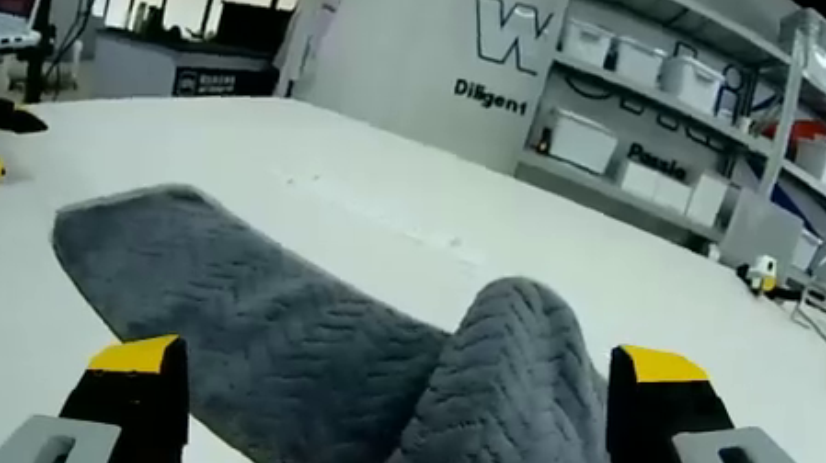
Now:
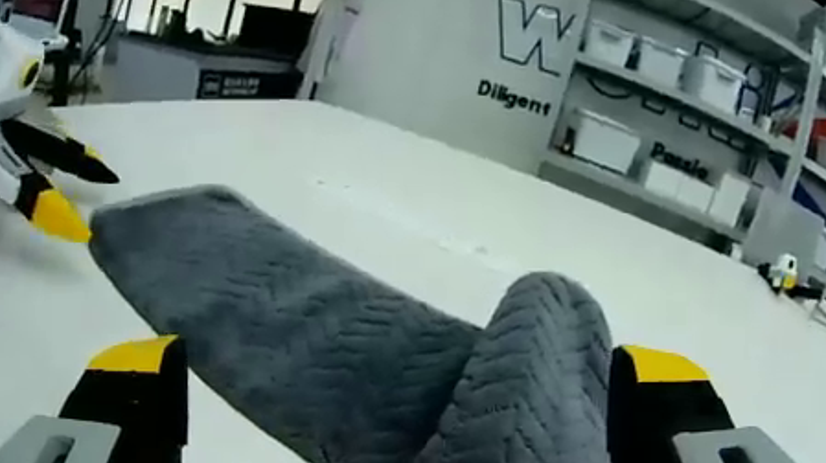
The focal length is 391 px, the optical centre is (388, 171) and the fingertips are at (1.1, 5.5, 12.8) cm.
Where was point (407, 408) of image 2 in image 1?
[371, 417]
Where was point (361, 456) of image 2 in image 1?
out of view
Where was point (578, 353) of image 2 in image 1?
[550, 363]
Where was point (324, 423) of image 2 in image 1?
[283, 434]
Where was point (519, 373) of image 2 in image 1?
[486, 386]
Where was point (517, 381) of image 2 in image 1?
[483, 395]
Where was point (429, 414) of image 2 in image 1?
[393, 425]
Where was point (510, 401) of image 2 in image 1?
[475, 416]
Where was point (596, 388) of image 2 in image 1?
[569, 398]
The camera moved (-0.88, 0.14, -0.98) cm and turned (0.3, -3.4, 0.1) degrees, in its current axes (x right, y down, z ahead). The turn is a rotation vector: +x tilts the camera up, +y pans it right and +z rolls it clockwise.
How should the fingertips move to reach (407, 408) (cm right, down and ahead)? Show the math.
Match in image 1: (371, 417)
Lens distortion: too large to triangulate
Depth ≈ 18.3 cm
Right of the camera ≈ 1.0 cm
Down from the camera ≈ 12.9 cm
From the fingertips = (right, down, depth) − fingertips = (1.0, 12.9, 18.3) − (1.1, 5.5, 12.8) = (-0.1, 7.4, 5.5) cm
Would the fingertips close on that exact spot? no
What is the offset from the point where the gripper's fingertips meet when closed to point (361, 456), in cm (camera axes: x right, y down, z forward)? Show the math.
Match in image 1: out of view, so can't triangulate
Depth ≈ 14.9 cm
Right of the camera ≈ -1.3 cm
Down from the camera ≈ 13.6 cm
From the fingertips = (right, down, depth) − fingertips = (-1.3, 13.6, 14.9) − (1.1, 5.5, 12.8) = (-2.4, 8.1, 2.1) cm
Would the fingertips close on that exact spot? no
